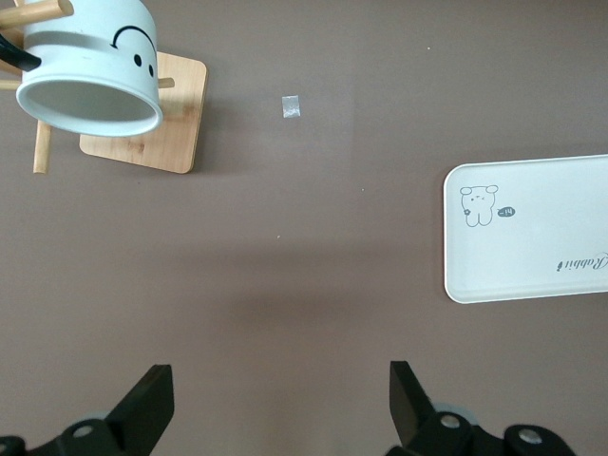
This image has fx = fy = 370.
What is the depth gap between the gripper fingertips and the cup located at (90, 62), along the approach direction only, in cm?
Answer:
In the pointing direction, the distance still to close between the jaws and the cup located at (90, 62) is 9.2 centimeters.
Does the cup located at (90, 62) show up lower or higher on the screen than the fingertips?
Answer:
In the camera image, the cup located at (90, 62) appears higher than the fingertips.
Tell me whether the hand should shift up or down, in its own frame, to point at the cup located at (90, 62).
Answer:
In the gripper's own frame, the vertical direction toward the cup located at (90, 62) is up.
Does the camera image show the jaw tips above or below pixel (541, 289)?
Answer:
In the camera image, the jaw tips are below pixel (541, 289).
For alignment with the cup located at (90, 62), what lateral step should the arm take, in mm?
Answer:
Measured left/right from the fingertips, the cup located at (90, 62) sits 133 millimeters to the left.
